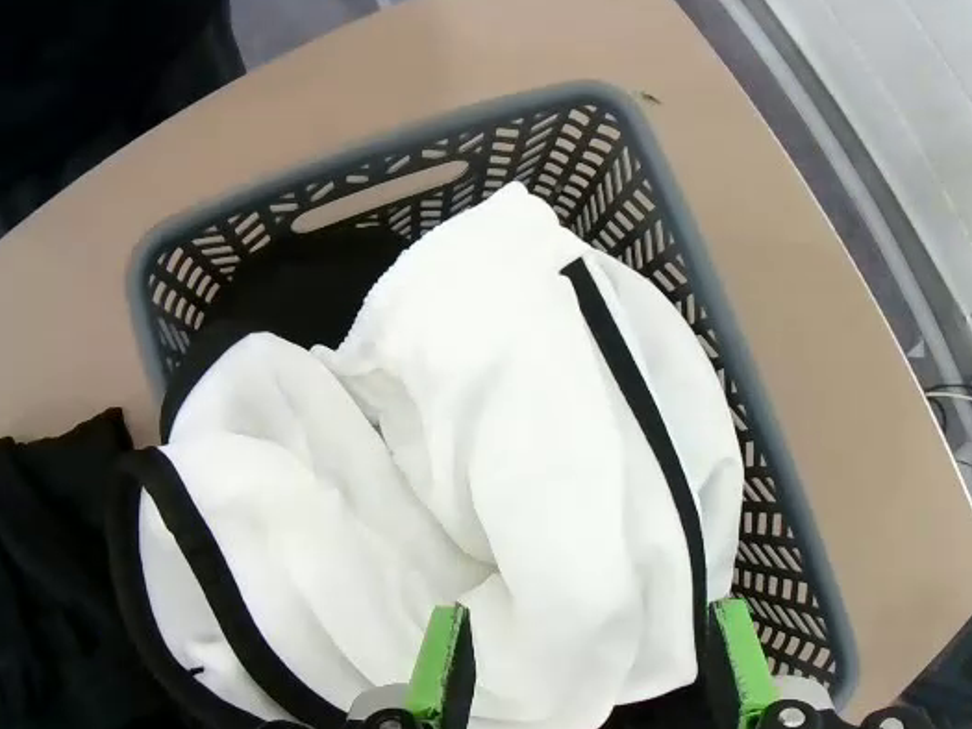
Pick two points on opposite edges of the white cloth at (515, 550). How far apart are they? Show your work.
Real size ≈ 15.9 cm
Opposite edges: (368, 294), (608, 711)
Size in the image = sqrt((608 - 368)^2 + (711 - 294)^2) = 481 px
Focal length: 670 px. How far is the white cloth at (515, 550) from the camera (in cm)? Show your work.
Depth = focal length * real size / size in the image = 670 * 15.9 / 481 = 22.1 cm
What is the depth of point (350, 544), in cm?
17.9
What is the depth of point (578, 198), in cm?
32.4
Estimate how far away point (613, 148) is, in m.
0.278
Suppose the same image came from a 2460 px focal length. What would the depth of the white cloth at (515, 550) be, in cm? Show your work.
Depth = focal length * real size / size in the image = 2460 * 15.9 / 481 = 81.3 cm
